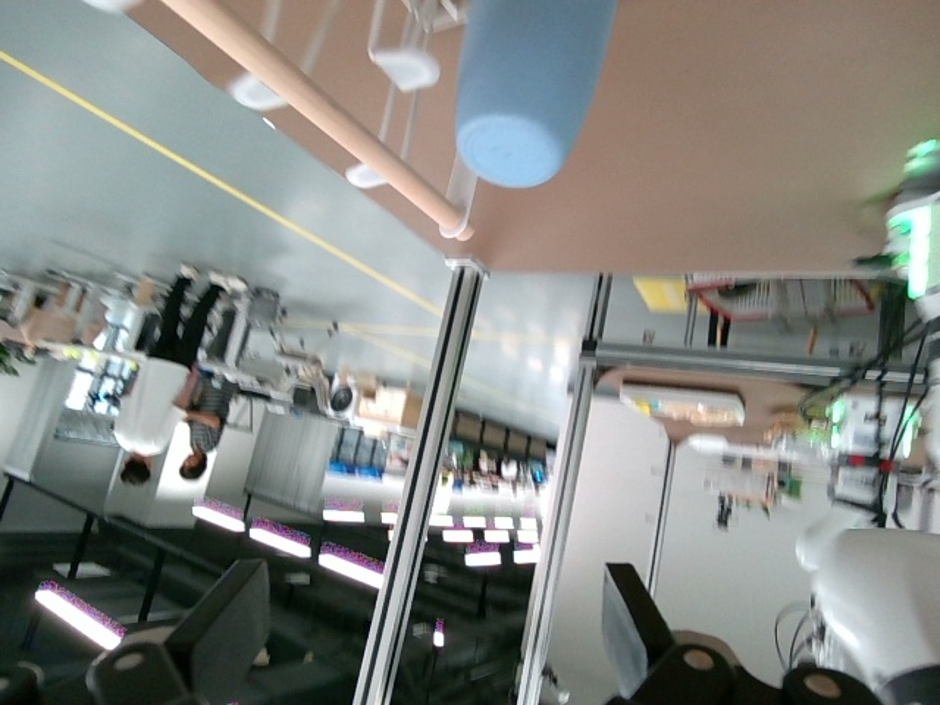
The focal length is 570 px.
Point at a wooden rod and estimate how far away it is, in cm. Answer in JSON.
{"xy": [316, 119], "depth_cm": 24.3}
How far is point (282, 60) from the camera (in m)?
0.221
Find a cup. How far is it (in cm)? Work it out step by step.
Pixel: (529, 75)
Opposite edges: (459, 75), (592, 99)
Apparent size = √((592 − 459)² + (99 − 75)²) = 135 px
Physical size ≈ 6.5 cm
Depth = focal length × physical size ÷ apparent size = 570 × 6.5 ÷ 135 = 27.4 cm
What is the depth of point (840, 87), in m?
0.393
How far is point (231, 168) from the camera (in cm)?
249.5
